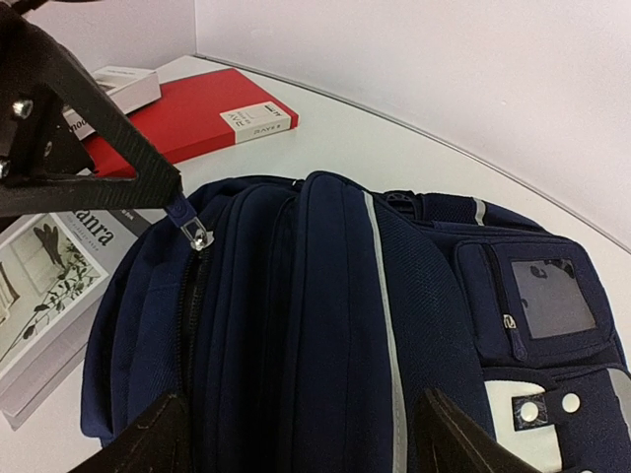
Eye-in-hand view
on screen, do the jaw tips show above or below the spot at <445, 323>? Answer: Below
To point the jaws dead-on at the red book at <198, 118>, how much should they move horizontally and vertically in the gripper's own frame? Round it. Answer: Left by 6 in and up by 2 in
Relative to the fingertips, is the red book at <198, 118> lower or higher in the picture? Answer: Higher
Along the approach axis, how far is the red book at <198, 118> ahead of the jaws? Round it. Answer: 15 in
